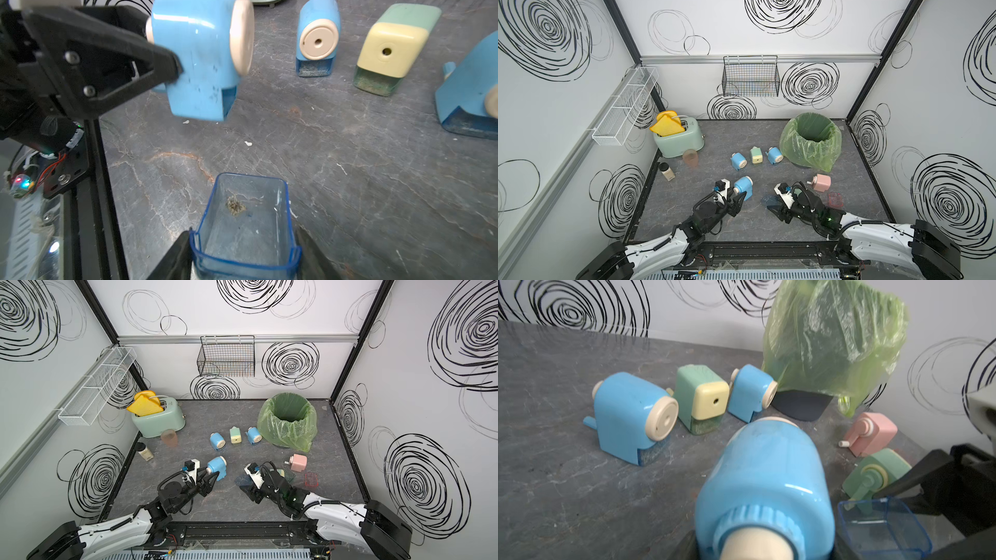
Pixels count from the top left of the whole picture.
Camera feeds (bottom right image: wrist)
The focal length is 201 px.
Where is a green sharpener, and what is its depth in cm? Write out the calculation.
Position in the image: (875, 473)
Opposite edges: (846, 493), (899, 455)
Apparent size = √((899 - 846)² + (493 - 455)²) = 65 px
Real size ≈ 9.4 cm
Depth = focal length · real size / apparent size = 201 · 9.4 / 65 = 29.1 cm
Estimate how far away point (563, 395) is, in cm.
27.7
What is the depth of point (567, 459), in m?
0.217
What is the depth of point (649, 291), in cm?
47.9
